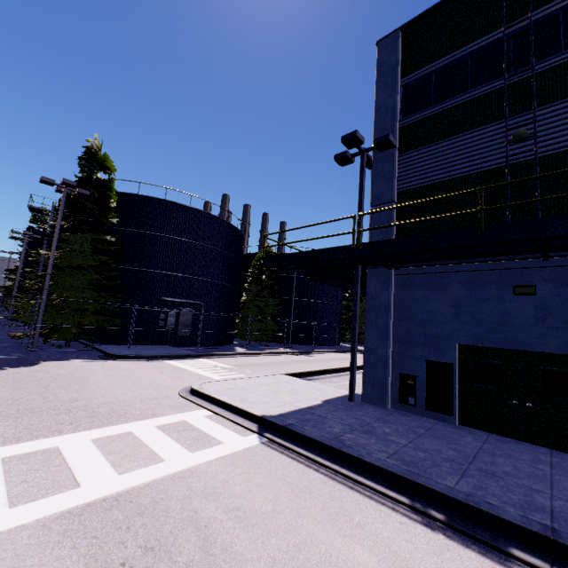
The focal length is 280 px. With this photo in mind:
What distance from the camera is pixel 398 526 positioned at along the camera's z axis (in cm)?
425

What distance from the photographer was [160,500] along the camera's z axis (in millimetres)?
4391

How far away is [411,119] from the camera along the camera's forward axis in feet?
35.9

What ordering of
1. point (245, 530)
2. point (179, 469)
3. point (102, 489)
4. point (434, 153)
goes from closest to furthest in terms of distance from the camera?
point (245, 530), point (102, 489), point (179, 469), point (434, 153)

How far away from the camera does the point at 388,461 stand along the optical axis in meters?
5.79

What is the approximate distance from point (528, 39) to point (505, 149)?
360 centimetres

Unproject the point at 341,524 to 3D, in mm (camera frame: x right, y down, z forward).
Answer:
(845, 3556, 4191)

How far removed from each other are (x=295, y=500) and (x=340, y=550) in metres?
1.10

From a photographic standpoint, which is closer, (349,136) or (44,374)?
(349,136)

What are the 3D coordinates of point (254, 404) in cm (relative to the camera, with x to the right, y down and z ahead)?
(-94, 378, 894)

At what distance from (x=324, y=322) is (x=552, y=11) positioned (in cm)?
3416

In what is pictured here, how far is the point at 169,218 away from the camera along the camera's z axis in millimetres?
24125

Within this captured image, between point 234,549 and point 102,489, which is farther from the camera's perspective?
point 102,489

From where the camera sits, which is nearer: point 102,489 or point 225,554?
point 225,554

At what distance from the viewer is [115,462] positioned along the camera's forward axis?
5.37 m

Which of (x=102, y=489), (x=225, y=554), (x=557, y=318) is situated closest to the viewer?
(x=225, y=554)

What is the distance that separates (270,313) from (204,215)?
14.7 metres

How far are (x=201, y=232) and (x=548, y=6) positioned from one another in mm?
23392

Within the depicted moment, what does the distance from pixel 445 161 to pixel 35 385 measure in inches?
639

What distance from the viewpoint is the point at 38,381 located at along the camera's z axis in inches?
413

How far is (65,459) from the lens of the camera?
17.6 feet

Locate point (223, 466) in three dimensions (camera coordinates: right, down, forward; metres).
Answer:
(-1.19, 3.57, 5.57)

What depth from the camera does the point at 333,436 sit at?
6.86 meters
